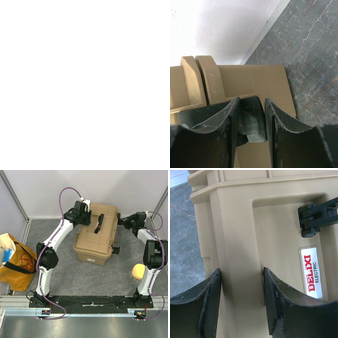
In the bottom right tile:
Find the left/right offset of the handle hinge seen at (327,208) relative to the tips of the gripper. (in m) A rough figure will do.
right by 0.08 metres
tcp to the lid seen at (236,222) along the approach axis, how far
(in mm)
roughly 30 millimetres
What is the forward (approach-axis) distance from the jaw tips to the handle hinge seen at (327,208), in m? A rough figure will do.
roughly 0.04 metres
